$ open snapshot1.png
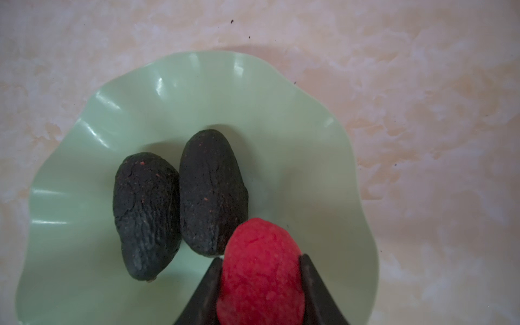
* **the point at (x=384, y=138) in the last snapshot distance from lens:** 0.162 m
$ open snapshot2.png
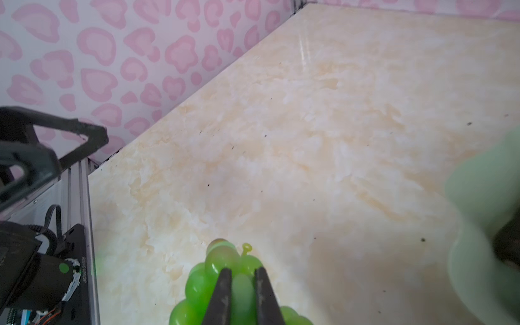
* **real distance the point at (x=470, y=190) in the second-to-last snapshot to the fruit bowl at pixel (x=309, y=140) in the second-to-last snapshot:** 0.143 m
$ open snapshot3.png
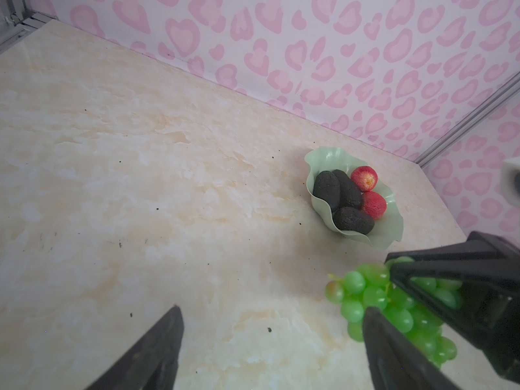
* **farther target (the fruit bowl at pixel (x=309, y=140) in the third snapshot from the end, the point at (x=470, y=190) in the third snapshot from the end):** The point at (x=470, y=190) in the third snapshot from the end
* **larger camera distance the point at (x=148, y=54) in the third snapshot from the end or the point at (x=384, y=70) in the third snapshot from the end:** The point at (x=148, y=54) in the third snapshot from the end
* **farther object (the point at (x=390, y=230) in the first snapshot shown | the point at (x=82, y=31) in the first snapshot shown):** The point at (x=82, y=31) in the first snapshot shown
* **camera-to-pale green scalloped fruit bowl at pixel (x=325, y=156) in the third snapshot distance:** 0.463 m
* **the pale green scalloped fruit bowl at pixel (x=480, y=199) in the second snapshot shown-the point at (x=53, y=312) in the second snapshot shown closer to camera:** The pale green scalloped fruit bowl at pixel (x=480, y=199) in the second snapshot shown
